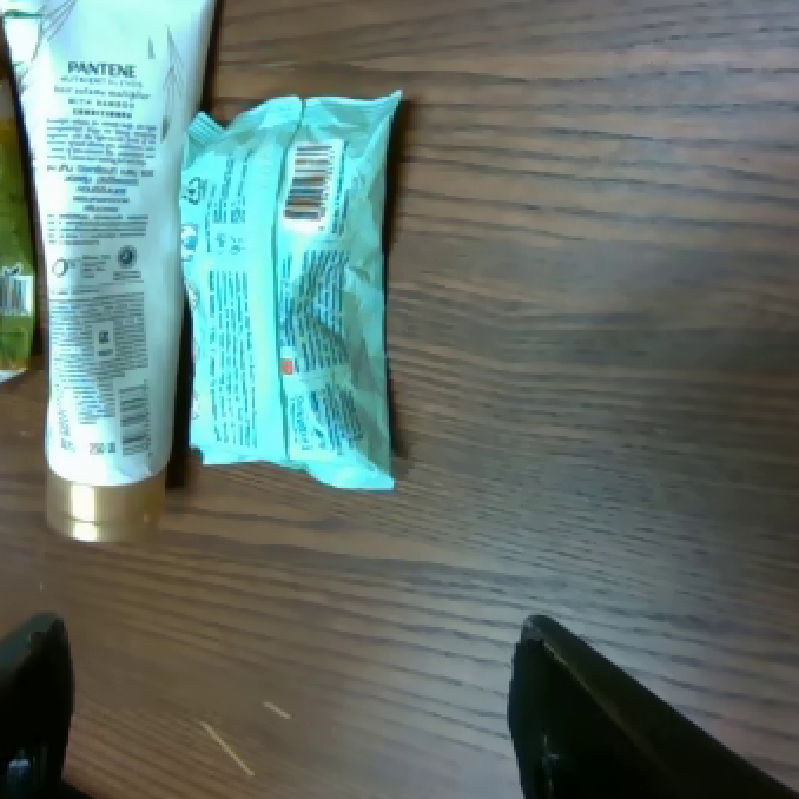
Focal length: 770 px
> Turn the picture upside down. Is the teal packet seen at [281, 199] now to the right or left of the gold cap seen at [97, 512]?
left
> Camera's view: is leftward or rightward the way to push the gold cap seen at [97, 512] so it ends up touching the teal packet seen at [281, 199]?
rightward
